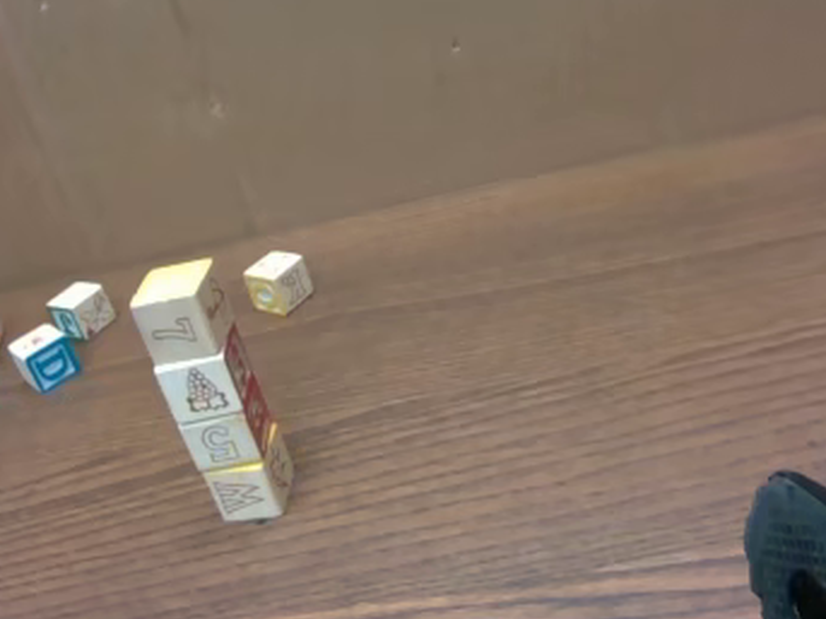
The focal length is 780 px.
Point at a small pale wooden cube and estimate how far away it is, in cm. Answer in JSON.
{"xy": [181, 309], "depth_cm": 31.1}
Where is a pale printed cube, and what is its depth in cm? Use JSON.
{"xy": [251, 487], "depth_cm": 35.0}
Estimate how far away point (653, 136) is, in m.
0.605
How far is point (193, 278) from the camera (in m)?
0.322
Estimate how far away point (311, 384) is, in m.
0.444
